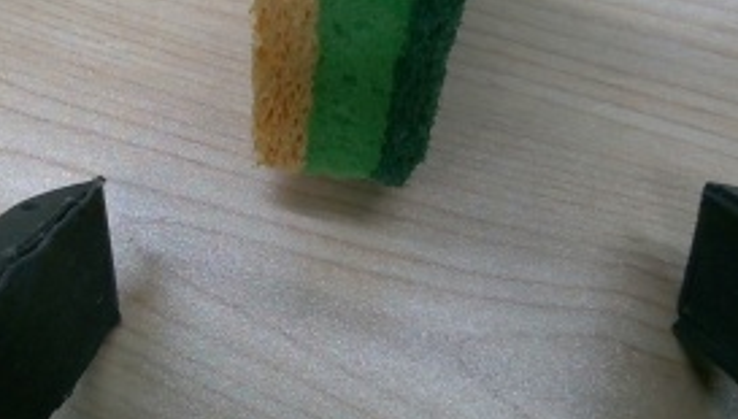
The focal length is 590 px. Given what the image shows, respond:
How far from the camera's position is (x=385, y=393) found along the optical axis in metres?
0.09

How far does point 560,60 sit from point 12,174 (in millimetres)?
108

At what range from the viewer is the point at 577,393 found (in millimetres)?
94

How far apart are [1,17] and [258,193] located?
0.232ft

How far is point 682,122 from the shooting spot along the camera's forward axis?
113 millimetres

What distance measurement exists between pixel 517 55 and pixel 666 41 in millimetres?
31

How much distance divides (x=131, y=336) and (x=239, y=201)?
2.8 centimetres

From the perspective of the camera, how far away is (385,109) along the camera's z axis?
81 mm

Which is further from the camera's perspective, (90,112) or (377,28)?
(90,112)

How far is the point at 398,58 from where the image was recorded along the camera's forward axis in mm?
73

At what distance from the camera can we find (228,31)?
4.67 inches

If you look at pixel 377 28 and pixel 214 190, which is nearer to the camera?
pixel 377 28

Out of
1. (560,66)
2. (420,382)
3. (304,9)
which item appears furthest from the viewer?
(560,66)

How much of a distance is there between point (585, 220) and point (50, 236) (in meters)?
0.08

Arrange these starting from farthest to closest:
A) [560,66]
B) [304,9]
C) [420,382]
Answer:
[560,66] > [420,382] > [304,9]

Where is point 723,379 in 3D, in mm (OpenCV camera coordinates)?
(55, 26, 96)

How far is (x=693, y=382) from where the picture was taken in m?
0.10

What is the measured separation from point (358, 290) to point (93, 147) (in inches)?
2.23

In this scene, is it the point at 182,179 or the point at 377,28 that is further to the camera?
the point at 182,179

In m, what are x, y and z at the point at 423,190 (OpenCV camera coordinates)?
(0.010, -0.004, 0.106)

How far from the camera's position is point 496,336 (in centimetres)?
9.7

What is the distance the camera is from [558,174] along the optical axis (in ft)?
0.35

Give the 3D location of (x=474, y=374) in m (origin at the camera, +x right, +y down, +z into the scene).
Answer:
(0.016, 0.026, 0.095)
